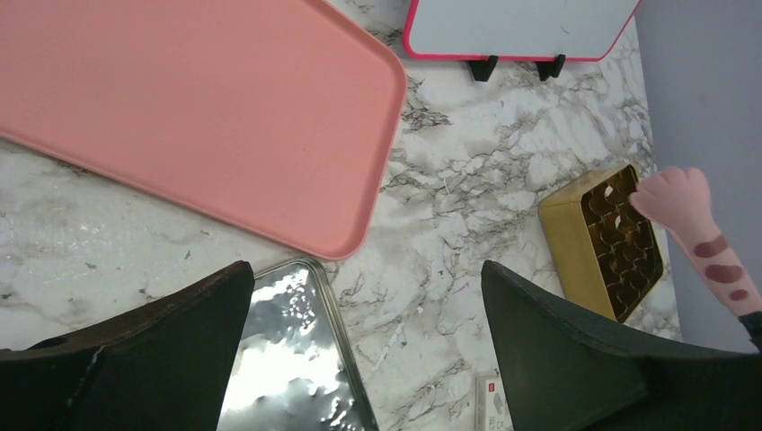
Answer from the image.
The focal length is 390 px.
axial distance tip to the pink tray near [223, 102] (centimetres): 18.1
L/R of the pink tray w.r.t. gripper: left
